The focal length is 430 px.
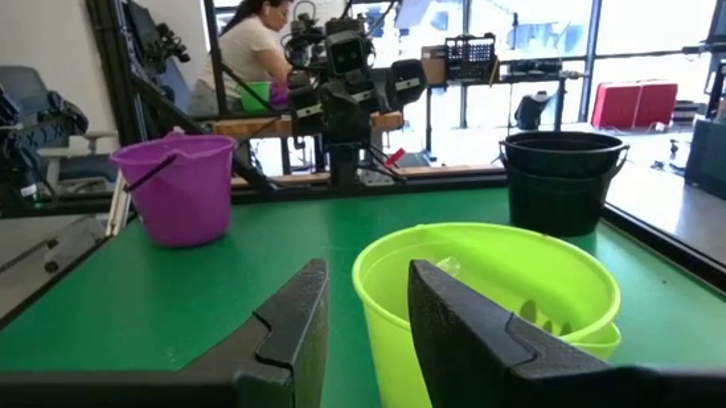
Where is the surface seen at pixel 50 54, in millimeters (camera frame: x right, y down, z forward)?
(-2449, -1174, 3219)

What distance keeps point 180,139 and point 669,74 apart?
4923 millimetres

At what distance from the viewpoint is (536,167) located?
555 millimetres

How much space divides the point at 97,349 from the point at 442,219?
0.468m

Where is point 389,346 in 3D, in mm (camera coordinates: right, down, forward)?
(13, 74, 223)

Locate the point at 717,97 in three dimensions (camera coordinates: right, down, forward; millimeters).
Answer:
(2884, -871, 3666)

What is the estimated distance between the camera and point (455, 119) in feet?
14.578

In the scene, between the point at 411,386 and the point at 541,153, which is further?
the point at 541,153

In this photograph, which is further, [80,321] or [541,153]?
[541,153]

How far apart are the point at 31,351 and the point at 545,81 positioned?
468.2 cm

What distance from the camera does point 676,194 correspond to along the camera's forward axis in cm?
306.0

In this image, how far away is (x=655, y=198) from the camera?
3014 mm

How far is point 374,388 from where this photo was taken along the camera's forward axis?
322mm

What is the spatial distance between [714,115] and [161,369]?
4.299 m

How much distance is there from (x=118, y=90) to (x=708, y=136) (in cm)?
380.7

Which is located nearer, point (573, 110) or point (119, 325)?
point (119, 325)

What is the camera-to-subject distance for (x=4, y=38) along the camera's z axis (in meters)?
3.218

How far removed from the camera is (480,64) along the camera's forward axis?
13.497ft

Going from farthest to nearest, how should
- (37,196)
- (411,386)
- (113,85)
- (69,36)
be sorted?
(69,36) > (37,196) > (113,85) > (411,386)

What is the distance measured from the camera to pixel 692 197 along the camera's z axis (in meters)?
3.022

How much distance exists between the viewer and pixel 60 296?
1.515 feet

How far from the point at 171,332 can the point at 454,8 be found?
15.005ft

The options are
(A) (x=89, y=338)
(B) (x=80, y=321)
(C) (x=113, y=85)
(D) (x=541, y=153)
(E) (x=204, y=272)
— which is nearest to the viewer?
(A) (x=89, y=338)
